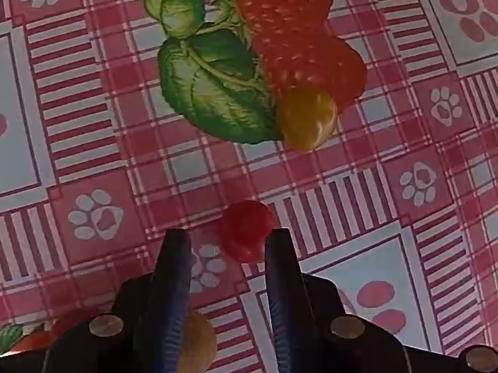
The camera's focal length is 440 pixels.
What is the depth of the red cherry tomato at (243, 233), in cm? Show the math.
Real span ≈ 2.1 cm
Edge pixels: (233, 258), (256, 201)
Span in the image = √((256 − 233)² + (258 − 201)²) = 61 px
Distance = focal length × real span ÷ span in the image = 440 × 2.1 ÷ 61 = 15.1 cm
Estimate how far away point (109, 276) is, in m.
0.15
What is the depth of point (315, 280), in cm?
9.7
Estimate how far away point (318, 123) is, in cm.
15.5
